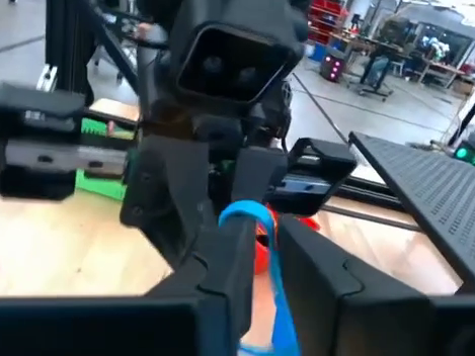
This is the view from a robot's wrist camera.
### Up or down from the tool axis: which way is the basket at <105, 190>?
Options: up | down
down

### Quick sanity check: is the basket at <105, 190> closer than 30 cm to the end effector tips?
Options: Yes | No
No

